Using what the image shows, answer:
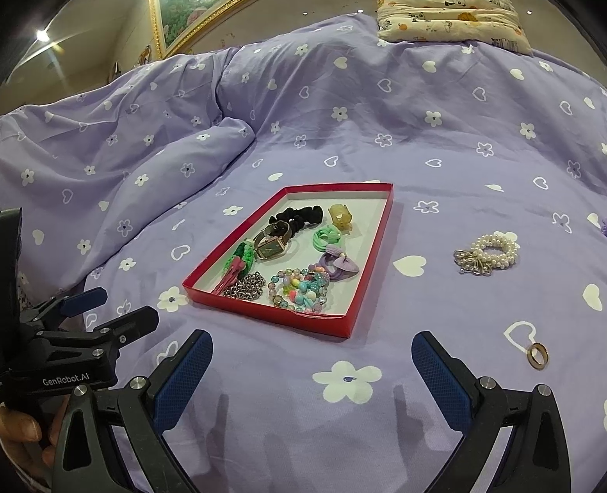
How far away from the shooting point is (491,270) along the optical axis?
19.6cm

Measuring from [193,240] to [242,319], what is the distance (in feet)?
0.862

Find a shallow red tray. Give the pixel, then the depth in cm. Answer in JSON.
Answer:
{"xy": [367, 268], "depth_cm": 22.6}

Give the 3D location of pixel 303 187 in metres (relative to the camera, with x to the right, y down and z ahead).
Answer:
(0.000, -0.113, 0.454)

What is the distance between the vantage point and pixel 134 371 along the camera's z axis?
6.77 inches

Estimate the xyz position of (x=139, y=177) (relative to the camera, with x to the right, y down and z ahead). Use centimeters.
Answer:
(-46.4, -20.3, 54.7)

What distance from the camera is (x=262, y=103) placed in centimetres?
69.6

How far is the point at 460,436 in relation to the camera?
0.083 metres

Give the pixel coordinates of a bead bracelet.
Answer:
(299,289)

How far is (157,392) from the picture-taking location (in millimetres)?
59

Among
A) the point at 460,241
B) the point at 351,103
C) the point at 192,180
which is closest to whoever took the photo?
the point at 460,241

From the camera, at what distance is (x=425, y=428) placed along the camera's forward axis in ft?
0.310

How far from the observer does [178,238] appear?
44.1cm

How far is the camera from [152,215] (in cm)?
55.4

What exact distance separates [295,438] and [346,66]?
71.0cm

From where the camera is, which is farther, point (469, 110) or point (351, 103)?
point (351, 103)

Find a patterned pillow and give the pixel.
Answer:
(449, 14)

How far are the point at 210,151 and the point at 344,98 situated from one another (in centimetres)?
42.7

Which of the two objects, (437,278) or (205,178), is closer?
(437,278)

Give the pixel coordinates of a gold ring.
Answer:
(537, 355)

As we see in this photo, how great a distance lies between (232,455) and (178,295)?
0.745 ft

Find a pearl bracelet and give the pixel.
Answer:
[489, 252]
